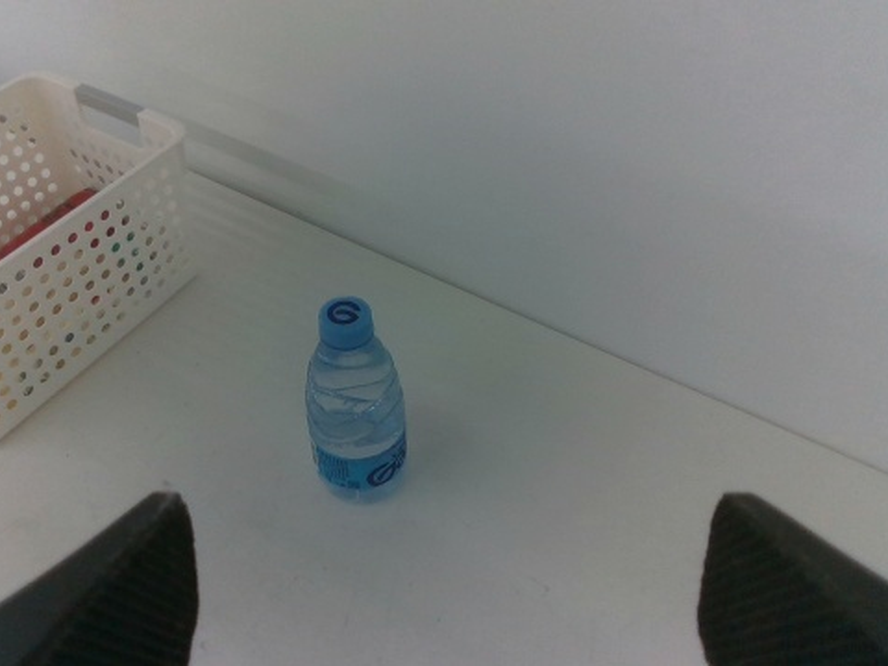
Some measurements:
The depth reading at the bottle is 20 inches.
